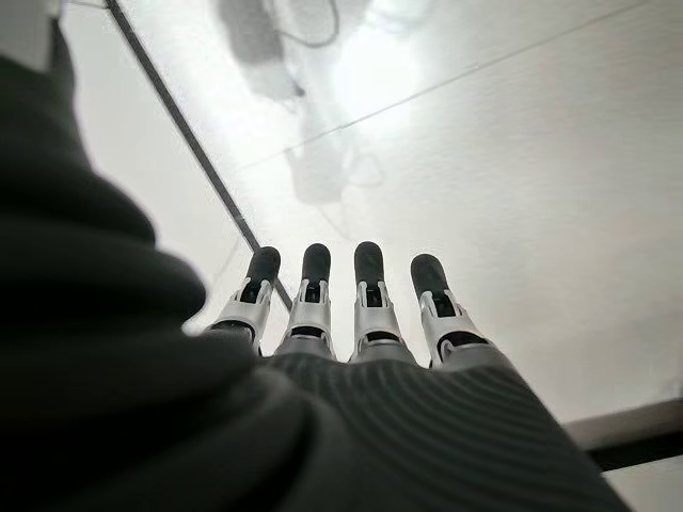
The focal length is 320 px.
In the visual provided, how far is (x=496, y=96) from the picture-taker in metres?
0.514

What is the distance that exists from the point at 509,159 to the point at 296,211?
40.5 cm

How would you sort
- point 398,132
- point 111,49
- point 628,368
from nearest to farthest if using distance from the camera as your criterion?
1. point 111,49
2. point 398,132
3. point 628,368

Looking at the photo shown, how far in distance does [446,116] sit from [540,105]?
14.6 centimetres

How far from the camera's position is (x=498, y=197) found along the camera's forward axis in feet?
1.972

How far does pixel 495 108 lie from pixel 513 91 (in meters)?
0.033

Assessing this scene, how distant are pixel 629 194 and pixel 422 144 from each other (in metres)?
0.394

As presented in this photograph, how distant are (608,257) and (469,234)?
29.0 centimetres

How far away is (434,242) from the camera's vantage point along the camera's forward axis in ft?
2.192

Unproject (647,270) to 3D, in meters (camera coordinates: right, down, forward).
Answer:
(0.695, 0.023, 0.652)

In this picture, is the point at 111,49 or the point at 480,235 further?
the point at 480,235

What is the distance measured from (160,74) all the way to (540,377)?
112.0 cm

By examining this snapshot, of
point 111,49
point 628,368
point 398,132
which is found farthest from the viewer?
point 628,368

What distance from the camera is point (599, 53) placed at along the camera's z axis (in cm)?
46.7

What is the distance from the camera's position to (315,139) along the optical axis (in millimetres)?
578

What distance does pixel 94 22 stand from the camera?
0.389 metres

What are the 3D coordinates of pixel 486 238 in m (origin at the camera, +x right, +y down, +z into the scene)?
(0.349, -0.043, 0.649)

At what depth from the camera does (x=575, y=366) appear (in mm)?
822

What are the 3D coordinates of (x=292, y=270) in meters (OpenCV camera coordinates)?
(-0.051, 0.026, 0.730)

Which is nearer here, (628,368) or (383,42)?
(383,42)

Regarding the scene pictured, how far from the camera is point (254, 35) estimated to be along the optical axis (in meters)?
0.497

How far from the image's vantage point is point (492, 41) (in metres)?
0.476

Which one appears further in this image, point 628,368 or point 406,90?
point 628,368
